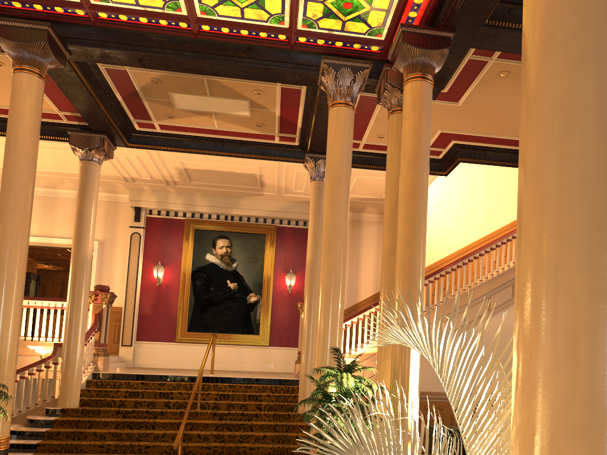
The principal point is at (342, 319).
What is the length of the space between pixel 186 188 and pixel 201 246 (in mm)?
1652

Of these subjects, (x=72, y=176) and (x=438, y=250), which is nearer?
(x=72, y=176)

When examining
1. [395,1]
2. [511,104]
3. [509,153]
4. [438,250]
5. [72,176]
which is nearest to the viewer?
[395,1]

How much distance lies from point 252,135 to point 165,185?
4545mm

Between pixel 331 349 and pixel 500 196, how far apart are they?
11.9 meters

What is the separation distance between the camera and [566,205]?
109 cm

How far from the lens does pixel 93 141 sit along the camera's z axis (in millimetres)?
9306

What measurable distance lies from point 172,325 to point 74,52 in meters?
8.30

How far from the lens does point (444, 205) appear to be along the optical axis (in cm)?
1575

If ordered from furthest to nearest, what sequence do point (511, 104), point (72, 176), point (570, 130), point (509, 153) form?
point (72, 176)
point (509, 153)
point (511, 104)
point (570, 130)

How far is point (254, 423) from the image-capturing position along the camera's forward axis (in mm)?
9175

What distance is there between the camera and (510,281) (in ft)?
38.9

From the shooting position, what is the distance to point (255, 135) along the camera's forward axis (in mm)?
9898

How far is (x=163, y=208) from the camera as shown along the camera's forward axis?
14149mm

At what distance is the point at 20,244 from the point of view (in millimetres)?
6212

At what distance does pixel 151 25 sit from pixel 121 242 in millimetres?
8706

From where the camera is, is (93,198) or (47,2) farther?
(93,198)

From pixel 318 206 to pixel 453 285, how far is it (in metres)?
3.70

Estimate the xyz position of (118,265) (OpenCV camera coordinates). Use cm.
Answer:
(-627, -150, 1431)

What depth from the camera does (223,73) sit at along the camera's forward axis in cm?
718

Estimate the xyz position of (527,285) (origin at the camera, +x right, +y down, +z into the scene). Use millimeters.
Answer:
(414, -77, 1166)

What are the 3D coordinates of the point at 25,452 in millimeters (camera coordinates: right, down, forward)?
(-4953, 2093, 8067)
